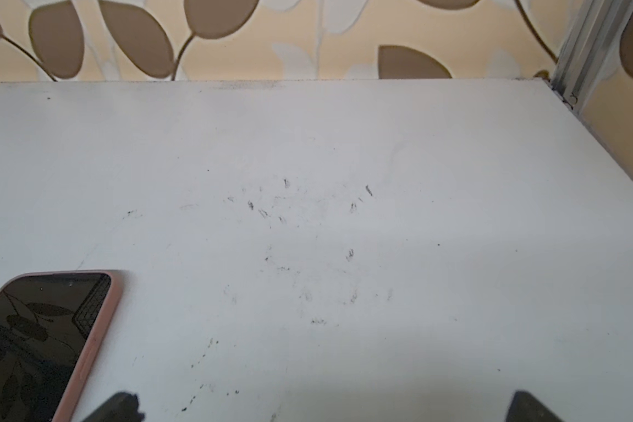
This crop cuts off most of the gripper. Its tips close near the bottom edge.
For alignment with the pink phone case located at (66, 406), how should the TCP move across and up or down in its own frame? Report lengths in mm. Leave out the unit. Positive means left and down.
(129, 86)
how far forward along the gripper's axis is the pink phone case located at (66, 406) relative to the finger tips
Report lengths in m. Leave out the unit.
0.07
